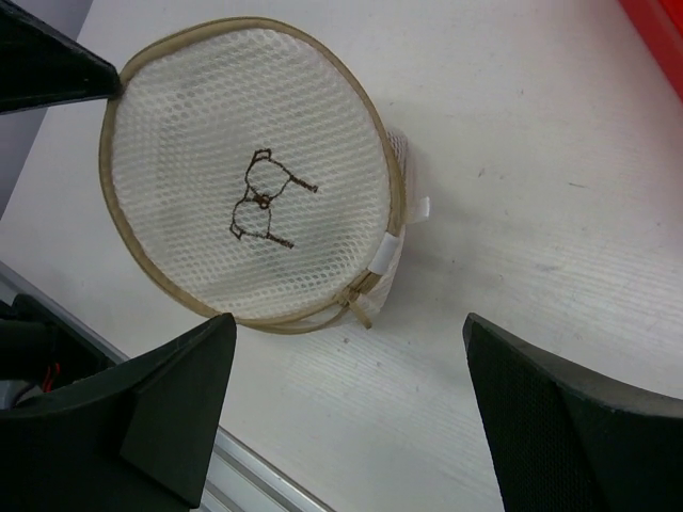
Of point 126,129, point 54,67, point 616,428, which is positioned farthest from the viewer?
point 126,129

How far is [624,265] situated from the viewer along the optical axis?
0.828 ft

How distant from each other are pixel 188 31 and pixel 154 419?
168mm

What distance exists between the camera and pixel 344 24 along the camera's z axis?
1.279 ft

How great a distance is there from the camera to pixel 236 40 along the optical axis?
0.611 ft

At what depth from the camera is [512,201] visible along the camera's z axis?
289 millimetres

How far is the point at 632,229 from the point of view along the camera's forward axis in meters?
0.254

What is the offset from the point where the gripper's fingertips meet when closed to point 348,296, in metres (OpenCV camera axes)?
(0.000, 0.000, 0.084)

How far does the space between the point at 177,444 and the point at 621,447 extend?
92 millimetres

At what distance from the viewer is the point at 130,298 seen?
444mm

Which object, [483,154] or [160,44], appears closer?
[160,44]

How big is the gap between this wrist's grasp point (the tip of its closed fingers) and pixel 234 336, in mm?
41

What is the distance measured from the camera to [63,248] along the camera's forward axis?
519 millimetres

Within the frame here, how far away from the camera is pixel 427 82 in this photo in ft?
1.109

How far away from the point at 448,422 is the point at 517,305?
90mm

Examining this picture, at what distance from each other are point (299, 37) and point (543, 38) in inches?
8.30

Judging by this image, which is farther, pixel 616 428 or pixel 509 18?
pixel 509 18

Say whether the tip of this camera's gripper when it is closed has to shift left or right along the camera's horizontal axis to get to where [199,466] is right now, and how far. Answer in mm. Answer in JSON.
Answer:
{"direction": "left", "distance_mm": 40}

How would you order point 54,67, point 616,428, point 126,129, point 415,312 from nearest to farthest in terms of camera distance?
point 616,428 → point 54,67 → point 126,129 → point 415,312

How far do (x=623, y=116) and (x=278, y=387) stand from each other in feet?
1.037

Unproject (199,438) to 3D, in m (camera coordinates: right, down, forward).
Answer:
(-0.041, 0.048, 0.113)

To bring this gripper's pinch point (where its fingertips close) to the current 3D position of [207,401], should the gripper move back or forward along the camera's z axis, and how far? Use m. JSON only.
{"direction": "back", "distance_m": 0.030}

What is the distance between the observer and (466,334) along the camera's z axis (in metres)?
0.145

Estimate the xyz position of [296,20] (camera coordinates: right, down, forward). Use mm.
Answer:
(-54, -244, 419)

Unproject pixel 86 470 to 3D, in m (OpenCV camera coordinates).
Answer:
(-0.042, 0.033, 0.066)

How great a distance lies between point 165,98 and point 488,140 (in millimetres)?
218

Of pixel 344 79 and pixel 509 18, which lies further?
pixel 509 18
